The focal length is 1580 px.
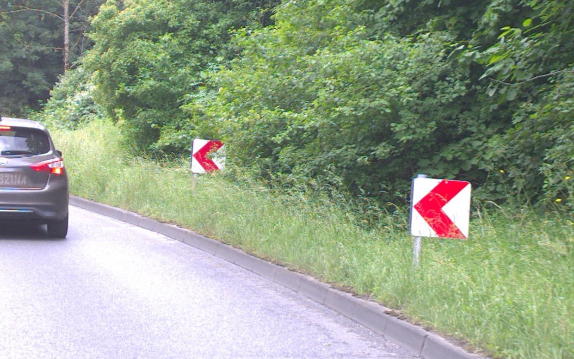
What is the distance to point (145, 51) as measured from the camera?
108ft

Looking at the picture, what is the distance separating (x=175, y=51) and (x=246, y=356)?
71.8 ft

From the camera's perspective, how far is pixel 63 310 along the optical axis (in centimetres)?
1296

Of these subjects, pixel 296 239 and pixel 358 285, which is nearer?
pixel 358 285

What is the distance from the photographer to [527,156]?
58.0 ft

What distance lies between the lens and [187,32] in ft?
110

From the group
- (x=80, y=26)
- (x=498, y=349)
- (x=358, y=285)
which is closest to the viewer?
(x=498, y=349)

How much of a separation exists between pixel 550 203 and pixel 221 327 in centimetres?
606

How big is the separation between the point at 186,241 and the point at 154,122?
1235 cm

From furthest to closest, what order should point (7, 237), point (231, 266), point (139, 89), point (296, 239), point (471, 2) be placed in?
point (139, 89), point (7, 237), point (471, 2), point (231, 266), point (296, 239)

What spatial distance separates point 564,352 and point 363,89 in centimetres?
1155

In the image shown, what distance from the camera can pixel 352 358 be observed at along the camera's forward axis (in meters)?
10.8

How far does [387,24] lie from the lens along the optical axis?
1986 centimetres

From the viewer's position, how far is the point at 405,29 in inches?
766

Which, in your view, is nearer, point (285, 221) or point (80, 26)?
point (285, 221)

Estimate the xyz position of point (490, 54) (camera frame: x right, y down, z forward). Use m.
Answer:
(2.35, -1.43, 18.31)

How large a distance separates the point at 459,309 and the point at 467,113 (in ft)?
24.7

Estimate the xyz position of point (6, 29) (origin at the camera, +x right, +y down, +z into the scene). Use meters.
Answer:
(-11.72, -6.22, 65.90)

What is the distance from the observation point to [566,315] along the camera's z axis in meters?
9.01

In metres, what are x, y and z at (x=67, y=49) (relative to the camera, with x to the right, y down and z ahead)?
(-9.43, -5.53, 67.90)

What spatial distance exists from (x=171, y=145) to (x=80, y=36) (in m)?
35.8

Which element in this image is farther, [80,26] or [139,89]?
[80,26]

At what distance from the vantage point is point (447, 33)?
60.4 feet
